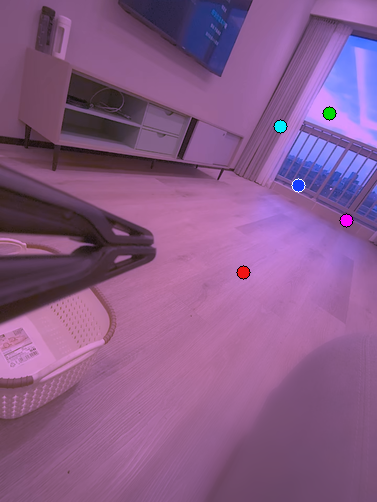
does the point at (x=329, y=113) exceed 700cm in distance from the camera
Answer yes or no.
no
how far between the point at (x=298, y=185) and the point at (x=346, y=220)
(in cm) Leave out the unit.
83
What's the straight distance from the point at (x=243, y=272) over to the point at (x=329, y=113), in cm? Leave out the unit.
333
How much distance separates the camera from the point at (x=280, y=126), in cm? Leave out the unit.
344
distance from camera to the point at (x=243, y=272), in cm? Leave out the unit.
122
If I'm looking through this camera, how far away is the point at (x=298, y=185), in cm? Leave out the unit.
382
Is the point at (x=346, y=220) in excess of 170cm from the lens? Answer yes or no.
yes
